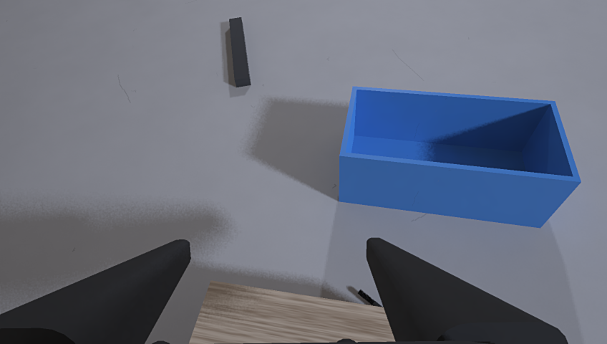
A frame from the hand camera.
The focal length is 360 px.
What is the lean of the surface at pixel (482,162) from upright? 90 degrees
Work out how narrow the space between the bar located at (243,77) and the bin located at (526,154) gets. 101 millimeters
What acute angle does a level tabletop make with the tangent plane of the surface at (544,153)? 90 degrees
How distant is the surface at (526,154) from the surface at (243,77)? 213 millimeters
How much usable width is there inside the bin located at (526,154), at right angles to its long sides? 52 millimeters
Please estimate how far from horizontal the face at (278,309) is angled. 0 degrees
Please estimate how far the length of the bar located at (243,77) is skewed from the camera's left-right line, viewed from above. 80 degrees
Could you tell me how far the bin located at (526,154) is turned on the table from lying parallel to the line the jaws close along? 12 degrees
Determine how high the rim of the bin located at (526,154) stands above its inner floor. 41 millimeters
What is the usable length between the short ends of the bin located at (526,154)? 109 millimeters
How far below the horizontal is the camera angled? 51 degrees
